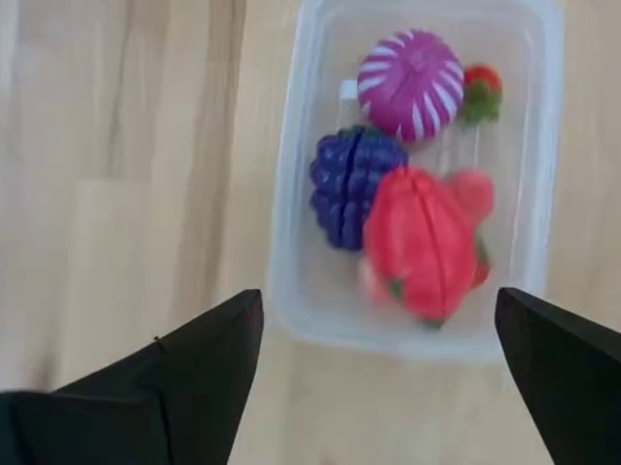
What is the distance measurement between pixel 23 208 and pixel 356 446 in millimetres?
241

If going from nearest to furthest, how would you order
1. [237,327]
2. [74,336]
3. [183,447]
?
[183,447] → [237,327] → [74,336]

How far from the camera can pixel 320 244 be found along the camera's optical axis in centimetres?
24.1

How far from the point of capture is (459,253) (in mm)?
170

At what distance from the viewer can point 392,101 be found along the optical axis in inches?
7.88

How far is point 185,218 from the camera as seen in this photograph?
9.82 inches

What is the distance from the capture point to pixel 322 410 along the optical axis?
0.24 m

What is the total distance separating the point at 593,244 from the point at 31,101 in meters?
0.34

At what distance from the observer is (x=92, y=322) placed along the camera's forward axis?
0.25 meters

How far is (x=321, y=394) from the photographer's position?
0.778 ft

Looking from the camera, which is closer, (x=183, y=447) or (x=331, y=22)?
(x=183, y=447)

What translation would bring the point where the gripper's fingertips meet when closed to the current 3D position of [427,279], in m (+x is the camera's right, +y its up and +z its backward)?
(0.031, -0.001, -0.063)

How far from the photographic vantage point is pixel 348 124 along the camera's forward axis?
0.24m

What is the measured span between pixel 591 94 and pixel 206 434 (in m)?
0.26

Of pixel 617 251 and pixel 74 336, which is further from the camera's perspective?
pixel 74 336

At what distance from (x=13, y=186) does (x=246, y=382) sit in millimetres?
242

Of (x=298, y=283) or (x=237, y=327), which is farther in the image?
(x=298, y=283)

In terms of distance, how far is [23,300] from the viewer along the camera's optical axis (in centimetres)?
25.7

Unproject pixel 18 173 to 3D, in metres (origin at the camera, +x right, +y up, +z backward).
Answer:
(-0.175, 0.035, -0.261)

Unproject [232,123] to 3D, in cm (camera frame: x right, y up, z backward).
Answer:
(-4.5, 6.4, -24.9)

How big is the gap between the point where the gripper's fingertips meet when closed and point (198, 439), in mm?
54

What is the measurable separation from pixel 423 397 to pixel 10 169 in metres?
0.28

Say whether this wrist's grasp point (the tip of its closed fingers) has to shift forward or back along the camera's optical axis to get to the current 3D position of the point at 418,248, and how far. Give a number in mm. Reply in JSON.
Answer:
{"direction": "forward", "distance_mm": 62}

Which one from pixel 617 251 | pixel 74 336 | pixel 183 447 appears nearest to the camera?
pixel 183 447

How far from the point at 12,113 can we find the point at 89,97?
49 mm

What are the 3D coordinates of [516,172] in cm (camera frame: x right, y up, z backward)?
(11.8, 3.4, -23.1)

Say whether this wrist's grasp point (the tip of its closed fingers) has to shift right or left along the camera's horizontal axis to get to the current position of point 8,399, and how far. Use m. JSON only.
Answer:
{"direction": "left", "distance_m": 0.043}
